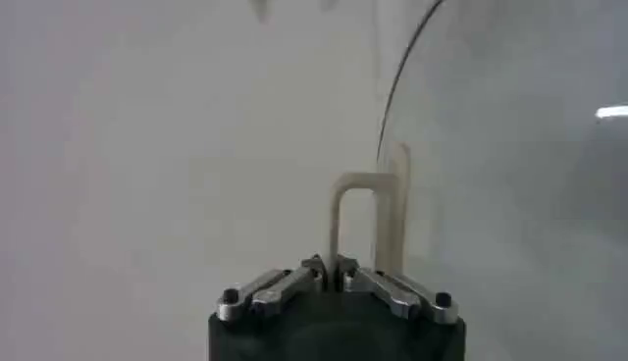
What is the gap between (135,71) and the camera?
1.728 feet

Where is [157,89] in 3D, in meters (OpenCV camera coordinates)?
(-0.254, -0.150, 0.530)

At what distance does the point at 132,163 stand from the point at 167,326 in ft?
0.97

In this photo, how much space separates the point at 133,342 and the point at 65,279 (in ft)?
0.54

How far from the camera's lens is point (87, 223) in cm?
55.9

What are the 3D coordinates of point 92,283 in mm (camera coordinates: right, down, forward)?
(-389, 183, 570)

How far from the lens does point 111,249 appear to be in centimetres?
56.5

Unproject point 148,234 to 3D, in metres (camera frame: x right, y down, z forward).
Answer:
(-0.285, 0.094, 0.563)

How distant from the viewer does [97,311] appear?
22.63 inches

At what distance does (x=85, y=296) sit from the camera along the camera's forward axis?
57.2 centimetres

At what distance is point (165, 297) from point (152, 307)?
0.098 feet

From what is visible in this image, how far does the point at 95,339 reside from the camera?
579mm

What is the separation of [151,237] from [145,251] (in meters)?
0.03

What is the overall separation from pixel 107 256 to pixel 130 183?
0.449 feet

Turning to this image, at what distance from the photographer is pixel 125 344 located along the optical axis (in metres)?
0.58

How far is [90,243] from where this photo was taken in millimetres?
563

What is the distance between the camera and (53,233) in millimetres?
558
